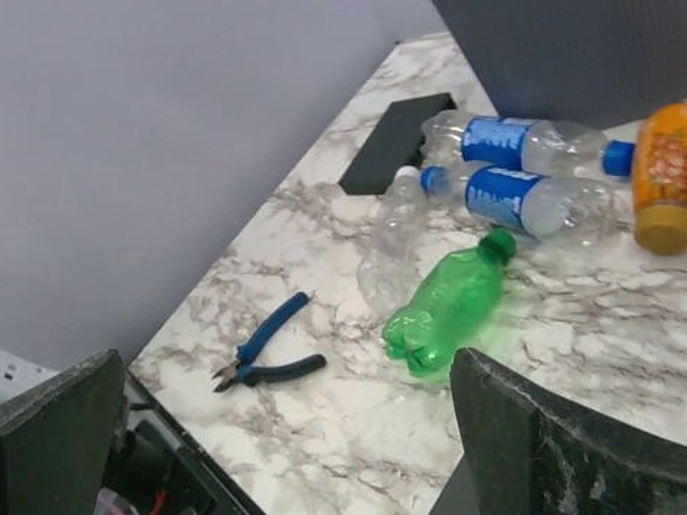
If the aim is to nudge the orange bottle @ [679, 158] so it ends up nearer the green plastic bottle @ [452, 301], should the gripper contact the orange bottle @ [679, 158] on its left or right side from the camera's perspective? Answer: Right.
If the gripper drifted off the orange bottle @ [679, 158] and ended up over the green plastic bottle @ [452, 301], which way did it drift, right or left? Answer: Left.
